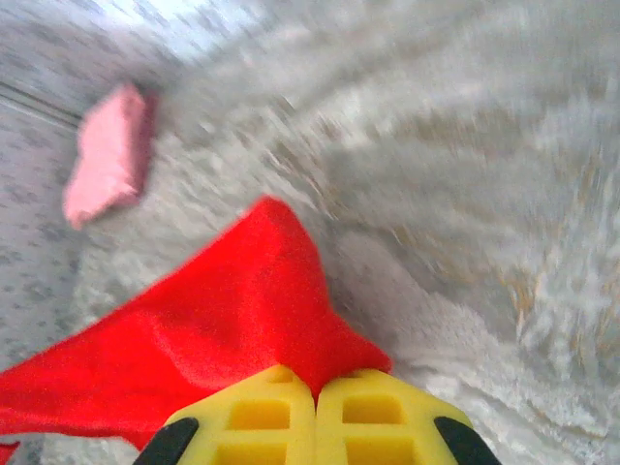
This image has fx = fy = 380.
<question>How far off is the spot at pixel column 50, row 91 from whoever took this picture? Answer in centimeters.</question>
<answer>71.2 centimeters.</answer>
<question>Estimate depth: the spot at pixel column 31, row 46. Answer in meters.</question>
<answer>0.600 meters.</answer>
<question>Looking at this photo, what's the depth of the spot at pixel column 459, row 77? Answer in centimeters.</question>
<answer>31.9 centimeters.</answer>
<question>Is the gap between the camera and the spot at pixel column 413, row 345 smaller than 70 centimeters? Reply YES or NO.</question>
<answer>YES.</answer>
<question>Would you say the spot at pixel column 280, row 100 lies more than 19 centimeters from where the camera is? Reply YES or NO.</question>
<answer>YES.</answer>
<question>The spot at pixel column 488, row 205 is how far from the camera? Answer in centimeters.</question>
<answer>28.1 centimeters.</answer>
